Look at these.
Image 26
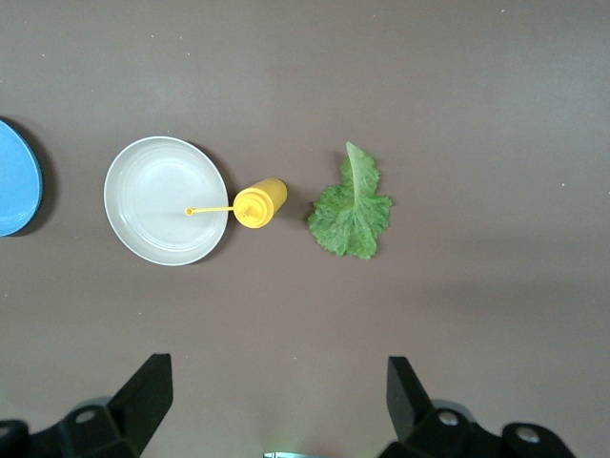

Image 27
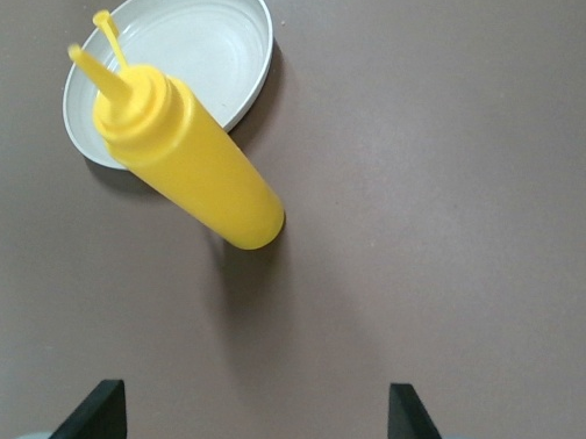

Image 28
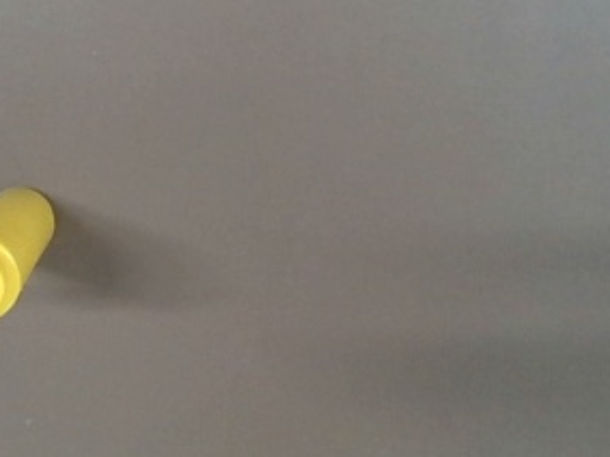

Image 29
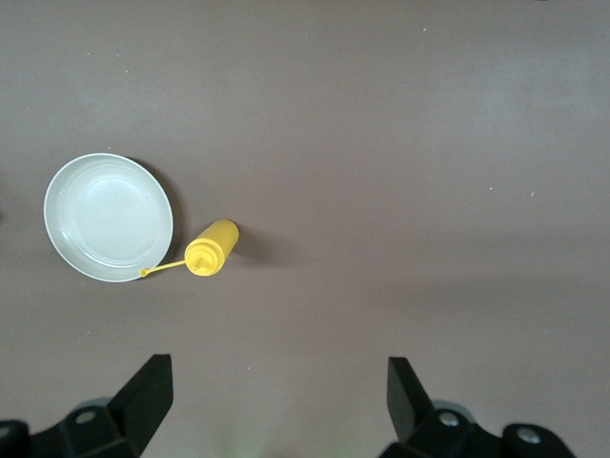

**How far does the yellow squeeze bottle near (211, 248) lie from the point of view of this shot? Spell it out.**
Forty-three centimetres.

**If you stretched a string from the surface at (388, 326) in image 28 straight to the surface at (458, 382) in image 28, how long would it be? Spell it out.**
Six centimetres.

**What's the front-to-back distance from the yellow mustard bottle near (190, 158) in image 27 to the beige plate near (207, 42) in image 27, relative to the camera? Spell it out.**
Nineteen centimetres.

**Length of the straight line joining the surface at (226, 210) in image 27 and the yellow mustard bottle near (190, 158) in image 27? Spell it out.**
Six centimetres.

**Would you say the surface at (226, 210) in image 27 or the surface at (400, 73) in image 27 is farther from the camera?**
The surface at (400, 73) in image 27.

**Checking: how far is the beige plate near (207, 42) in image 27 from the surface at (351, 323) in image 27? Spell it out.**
Twenty-eight centimetres.

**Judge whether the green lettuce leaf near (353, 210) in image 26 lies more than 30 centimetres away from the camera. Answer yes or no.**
Yes.

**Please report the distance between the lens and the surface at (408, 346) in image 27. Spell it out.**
Twenty-six centimetres.

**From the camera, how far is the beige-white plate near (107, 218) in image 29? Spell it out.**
Fifty-seven centimetres.

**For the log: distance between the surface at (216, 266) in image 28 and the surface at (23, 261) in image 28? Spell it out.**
Sixteen centimetres.

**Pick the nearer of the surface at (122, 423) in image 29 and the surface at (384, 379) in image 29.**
The surface at (122, 423) in image 29.

